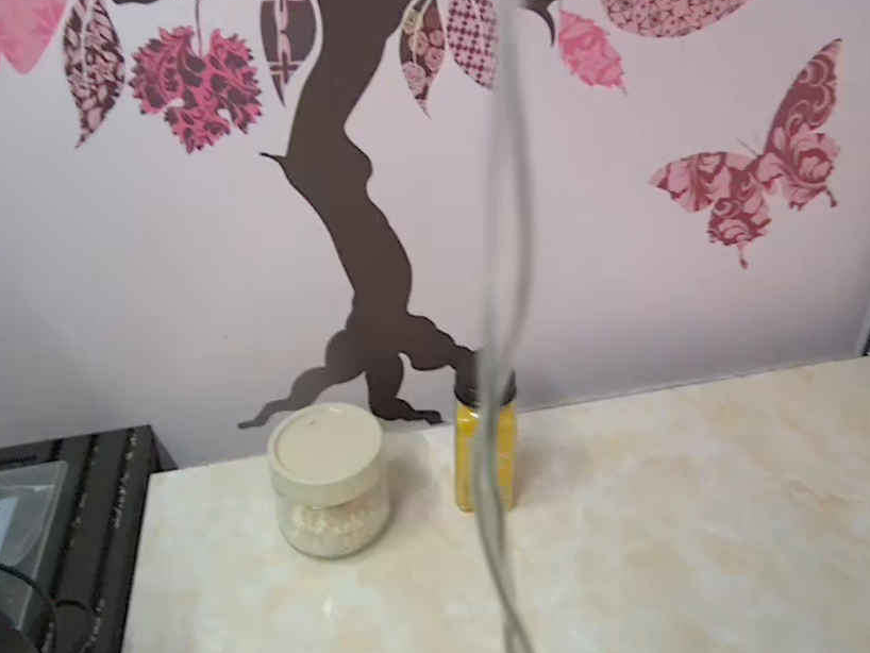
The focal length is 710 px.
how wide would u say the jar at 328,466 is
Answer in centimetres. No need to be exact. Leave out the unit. 8
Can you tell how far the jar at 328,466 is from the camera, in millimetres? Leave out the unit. 494
